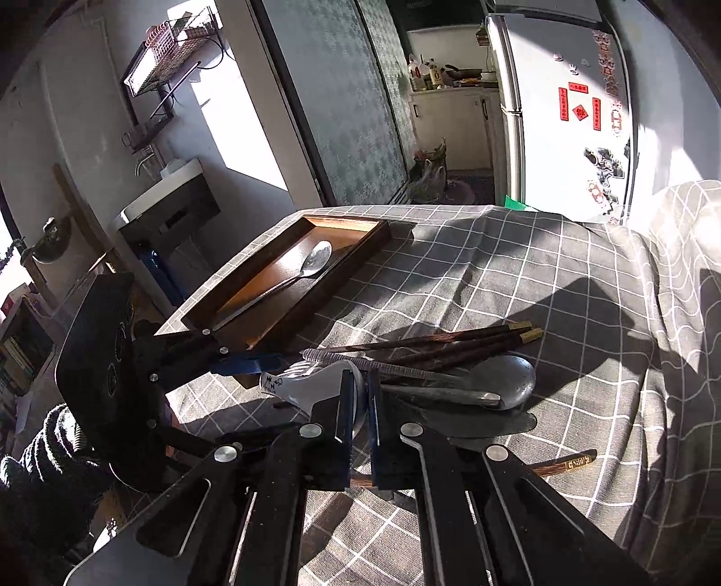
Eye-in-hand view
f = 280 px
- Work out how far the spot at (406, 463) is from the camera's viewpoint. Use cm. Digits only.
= 7.2
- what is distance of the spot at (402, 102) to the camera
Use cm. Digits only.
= 154.7
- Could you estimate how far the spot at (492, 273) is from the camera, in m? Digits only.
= 0.277
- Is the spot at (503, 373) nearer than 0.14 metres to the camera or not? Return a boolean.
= False
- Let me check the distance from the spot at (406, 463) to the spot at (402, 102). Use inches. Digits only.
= 82.5
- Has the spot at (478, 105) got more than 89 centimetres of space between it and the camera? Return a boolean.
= True
